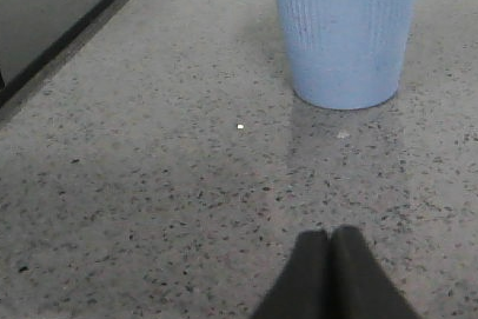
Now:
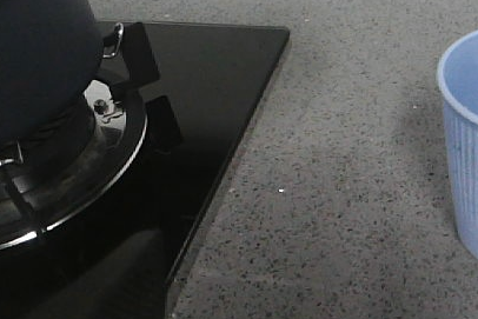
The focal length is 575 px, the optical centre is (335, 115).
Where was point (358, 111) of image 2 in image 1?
[199, 25]
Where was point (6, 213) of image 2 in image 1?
out of view
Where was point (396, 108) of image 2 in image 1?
[238, 22]
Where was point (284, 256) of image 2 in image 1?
[101, 119]
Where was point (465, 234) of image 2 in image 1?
[298, 75]
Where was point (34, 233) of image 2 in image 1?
out of view
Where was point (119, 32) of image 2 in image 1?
out of view
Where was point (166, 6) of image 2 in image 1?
out of view
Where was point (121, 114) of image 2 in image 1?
out of view
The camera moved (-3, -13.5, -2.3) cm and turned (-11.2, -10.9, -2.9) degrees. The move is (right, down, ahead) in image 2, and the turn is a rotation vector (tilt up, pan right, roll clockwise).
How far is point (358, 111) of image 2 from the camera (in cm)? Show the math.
In image 1: (199, 25)
Lens distortion: small
With the camera's turn undone = (199, 25) rotated by (11.2, 10.9, 2.9) degrees = (315, -96)
Shift in y = -96 - 111 = -207 px
Pixels from centre = -96 - 115 = -211 px
Depth = (focal length · move down - pixels from centre · move ahead) / shift = (575 · (-13.5) - (-211) · (-2.3)) / (-207) = (-7762.5 - 485.3) / (-207) = -8247.8 / (-207) = 39.8 cm
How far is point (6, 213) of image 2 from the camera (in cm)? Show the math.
In image 1: out of view, so can't triangulate
Depth ≈ 33.2 cm
